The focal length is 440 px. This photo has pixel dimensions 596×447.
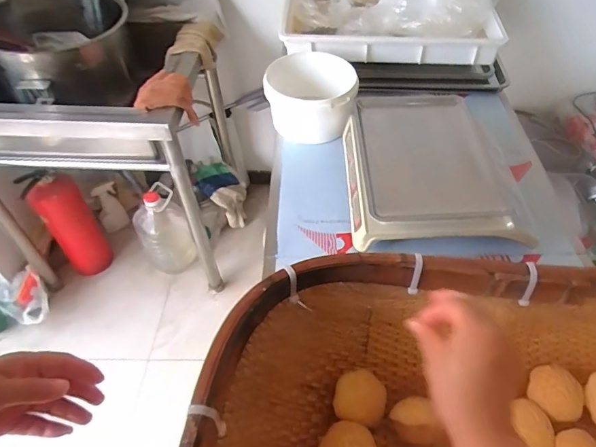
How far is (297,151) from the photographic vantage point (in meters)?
1.01

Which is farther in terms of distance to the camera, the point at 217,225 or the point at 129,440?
the point at 217,225

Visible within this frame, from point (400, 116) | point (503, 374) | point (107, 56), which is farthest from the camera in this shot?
point (107, 56)

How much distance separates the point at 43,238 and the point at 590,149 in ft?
5.80

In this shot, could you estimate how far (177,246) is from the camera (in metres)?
1.72

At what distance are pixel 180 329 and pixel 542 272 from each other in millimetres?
1217

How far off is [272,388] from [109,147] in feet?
2.72

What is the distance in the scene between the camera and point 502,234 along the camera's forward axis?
28.18 inches

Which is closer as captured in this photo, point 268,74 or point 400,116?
point 400,116

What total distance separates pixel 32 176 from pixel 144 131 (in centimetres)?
52.4

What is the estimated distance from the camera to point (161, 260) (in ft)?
5.21

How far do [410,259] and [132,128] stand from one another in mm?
727

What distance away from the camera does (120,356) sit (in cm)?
145.3

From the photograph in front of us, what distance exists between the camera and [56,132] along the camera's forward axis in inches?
39.76

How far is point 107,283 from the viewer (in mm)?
1646

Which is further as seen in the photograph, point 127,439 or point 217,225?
point 217,225

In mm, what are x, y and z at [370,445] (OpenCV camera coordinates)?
(91, 266, 547)

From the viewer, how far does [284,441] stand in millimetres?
563

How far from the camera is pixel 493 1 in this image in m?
0.99

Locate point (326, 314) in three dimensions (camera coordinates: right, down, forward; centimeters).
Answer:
(4.3, 12.3, 61.2)

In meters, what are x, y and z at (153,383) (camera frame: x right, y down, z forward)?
(-0.423, 0.475, 1.428)

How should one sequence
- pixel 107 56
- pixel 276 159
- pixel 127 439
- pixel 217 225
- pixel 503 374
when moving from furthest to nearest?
pixel 217 225
pixel 127 439
pixel 107 56
pixel 276 159
pixel 503 374

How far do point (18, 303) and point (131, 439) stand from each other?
55.0 centimetres
